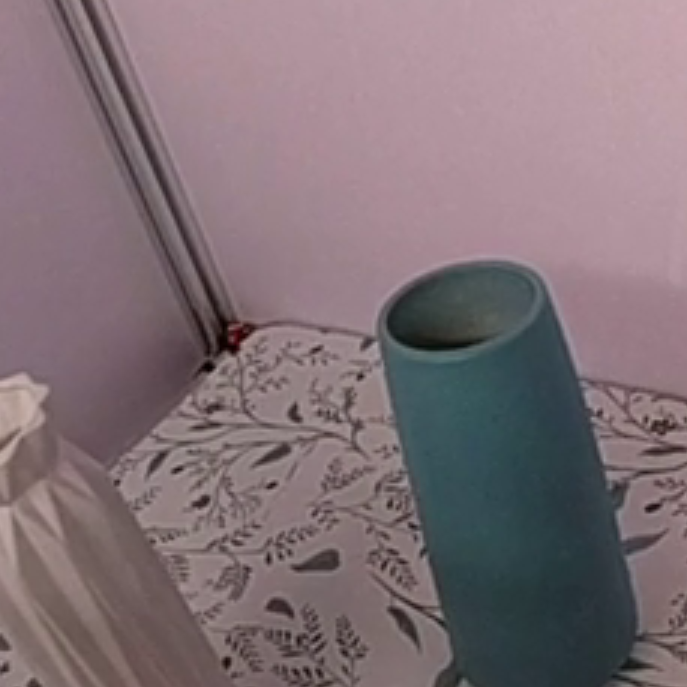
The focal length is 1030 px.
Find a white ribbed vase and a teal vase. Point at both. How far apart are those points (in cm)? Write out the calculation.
White ribbed vase: at (67, 577), depth ≈ 41.3 cm
Teal vase: at (508, 481), depth ≈ 41.1 cm
Offset in the image plane ≈ 18.5 cm
Depth offset = 41.3 - 41.1 = 0.2 cm
Straight-line distance = √(offset in the image plane² + depth offset²) = √(18.5² + 0.2²) = 18.5 cm
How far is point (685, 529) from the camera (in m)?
0.555
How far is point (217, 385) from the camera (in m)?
0.811
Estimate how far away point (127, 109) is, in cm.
76.3
